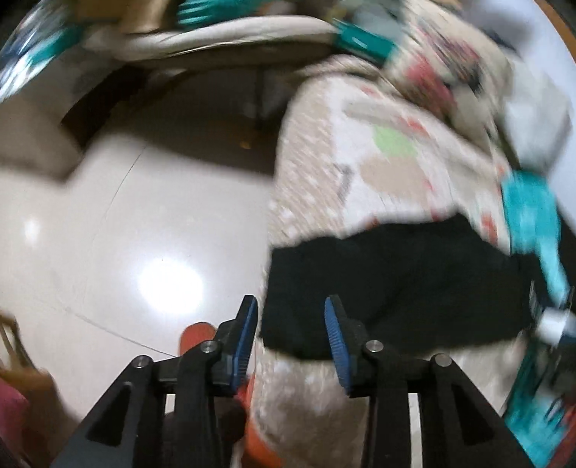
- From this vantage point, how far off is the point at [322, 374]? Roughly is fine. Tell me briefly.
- 183 millimeters.
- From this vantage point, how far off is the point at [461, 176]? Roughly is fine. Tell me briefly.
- 370 millimeters.
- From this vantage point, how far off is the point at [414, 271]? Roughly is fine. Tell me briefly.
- 217 millimeters.
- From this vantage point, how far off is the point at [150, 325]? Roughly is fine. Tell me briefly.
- 455 millimeters.
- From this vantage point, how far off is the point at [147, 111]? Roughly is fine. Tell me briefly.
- 759 millimeters.
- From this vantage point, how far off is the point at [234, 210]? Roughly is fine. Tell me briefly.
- 640 millimeters.
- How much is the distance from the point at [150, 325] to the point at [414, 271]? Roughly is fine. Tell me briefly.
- Best guess: 551 millimeters.
